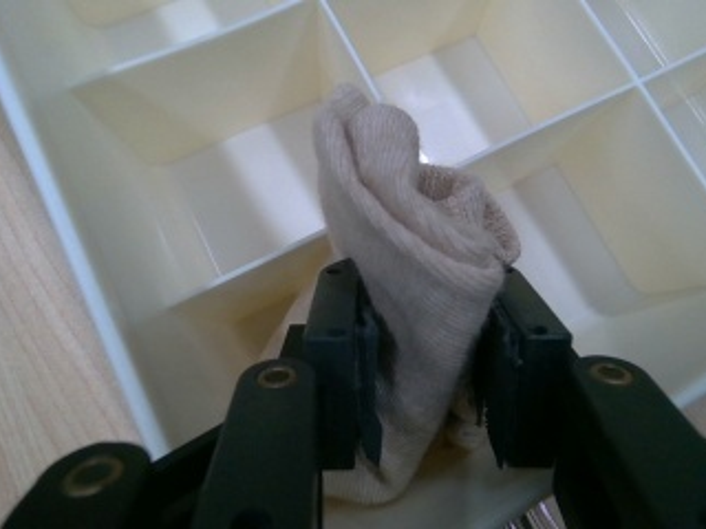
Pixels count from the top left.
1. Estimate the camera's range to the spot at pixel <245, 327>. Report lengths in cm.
15.1
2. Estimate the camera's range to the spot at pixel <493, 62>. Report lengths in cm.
17.1
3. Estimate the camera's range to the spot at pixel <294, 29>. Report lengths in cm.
13.0
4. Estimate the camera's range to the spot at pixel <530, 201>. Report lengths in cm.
16.1
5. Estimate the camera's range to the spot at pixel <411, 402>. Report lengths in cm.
8.1
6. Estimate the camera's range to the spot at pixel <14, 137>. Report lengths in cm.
16.5
